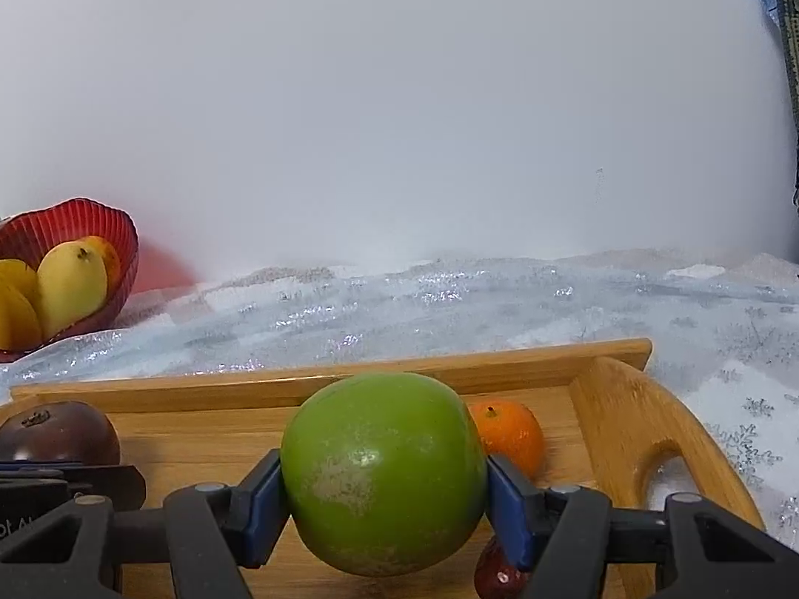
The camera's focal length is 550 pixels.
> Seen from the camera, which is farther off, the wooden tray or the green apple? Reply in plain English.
Of the wooden tray and the green apple, the more distant from the viewpoint is the wooden tray.
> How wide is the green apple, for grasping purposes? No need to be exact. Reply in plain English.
The real width of the green apple is roughly 5 cm.
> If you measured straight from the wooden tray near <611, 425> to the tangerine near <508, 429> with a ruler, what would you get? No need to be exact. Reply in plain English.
The real-world distance between the wooden tray near <611, 425> and the tangerine near <508, 429> is approximately 5 cm.
